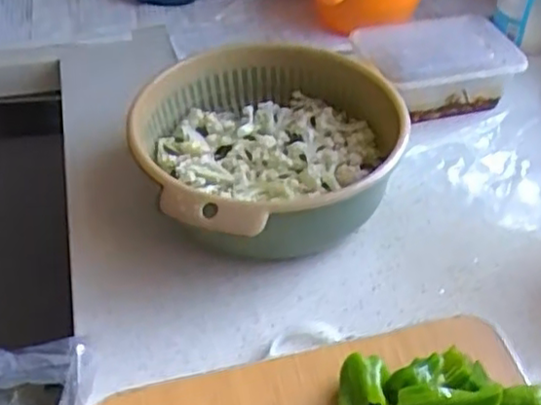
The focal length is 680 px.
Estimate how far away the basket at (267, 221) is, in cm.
60.5
